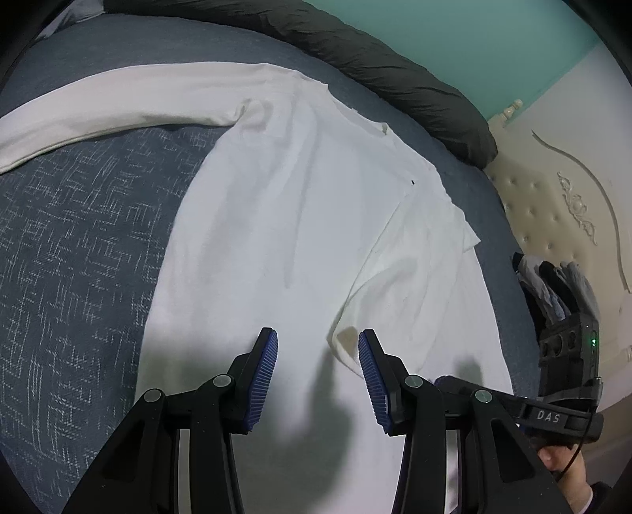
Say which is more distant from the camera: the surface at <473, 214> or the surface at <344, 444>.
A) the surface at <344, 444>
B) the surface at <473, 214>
B

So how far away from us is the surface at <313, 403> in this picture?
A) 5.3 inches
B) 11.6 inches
A

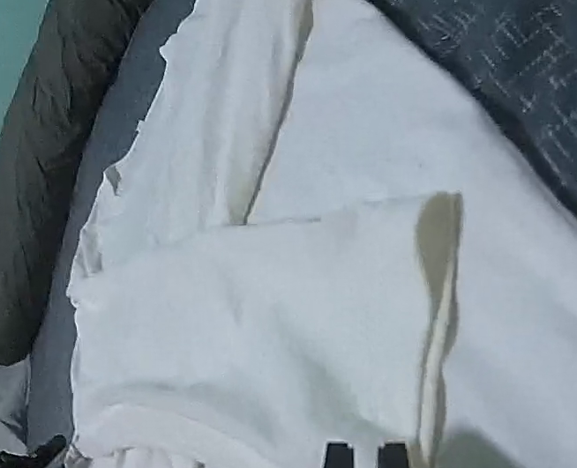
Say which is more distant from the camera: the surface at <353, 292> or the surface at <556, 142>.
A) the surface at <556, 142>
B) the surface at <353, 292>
B

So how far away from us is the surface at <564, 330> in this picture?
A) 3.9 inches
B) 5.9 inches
A

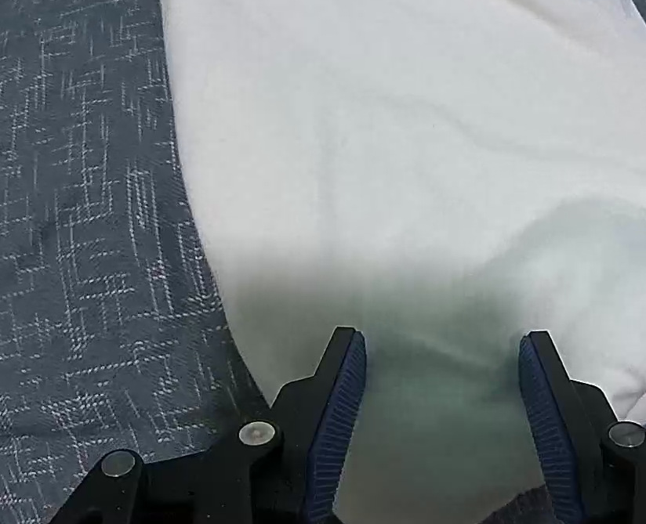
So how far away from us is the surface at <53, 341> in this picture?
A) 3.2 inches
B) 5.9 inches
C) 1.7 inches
B

